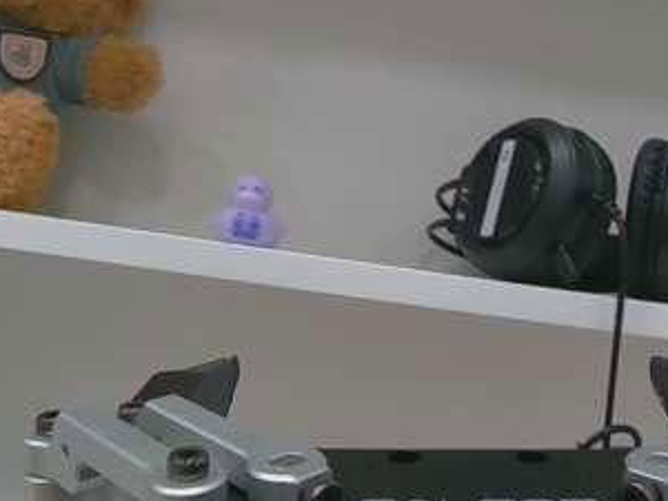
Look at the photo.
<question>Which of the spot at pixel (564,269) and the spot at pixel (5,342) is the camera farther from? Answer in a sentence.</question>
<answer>Out of the spot at pixel (564,269) and the spot at pixel (5,342), the one further from the camera is the spot at pixel (5,342).</answer>
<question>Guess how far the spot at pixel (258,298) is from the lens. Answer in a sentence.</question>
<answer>The estimated depth of the spot at pixel (258,298) from the camera is 680 mm.</answer>
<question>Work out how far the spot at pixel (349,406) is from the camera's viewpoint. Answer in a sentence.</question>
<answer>The spot at pixel (349,406) lies at roughly 681 mm from the camera.</answer>
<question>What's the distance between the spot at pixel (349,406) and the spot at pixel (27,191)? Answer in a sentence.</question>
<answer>In the real scene, the spot at pixel (349,406) and the spot at pixel (27,191) are separated by 304 mm, point to point.</answer>
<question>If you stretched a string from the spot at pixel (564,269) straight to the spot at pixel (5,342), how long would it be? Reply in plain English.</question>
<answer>Straight-line distance, the spot at pixel (564,269) to the spot at pixel (5,342): 430 mm.</answer>
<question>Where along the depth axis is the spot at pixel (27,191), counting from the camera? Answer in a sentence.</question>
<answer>From the viewpoint of this photo, the spot at pixel (27,191) is 491 mm away.</answer>
